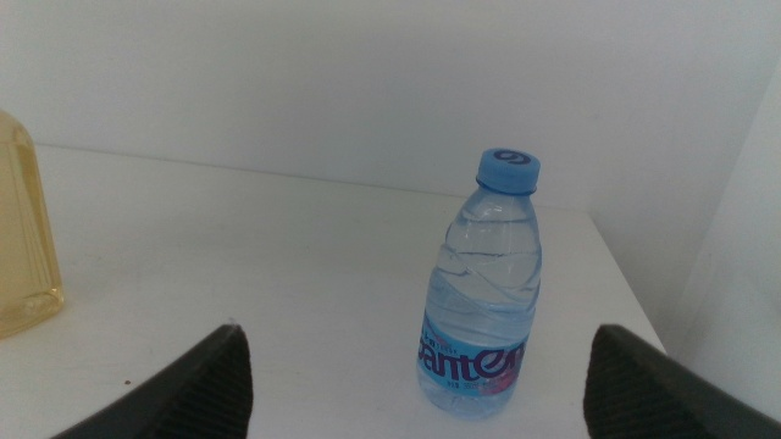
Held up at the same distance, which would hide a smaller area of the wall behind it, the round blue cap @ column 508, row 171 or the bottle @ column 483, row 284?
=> the round blue cap
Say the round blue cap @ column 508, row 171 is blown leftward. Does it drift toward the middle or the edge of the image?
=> the middle
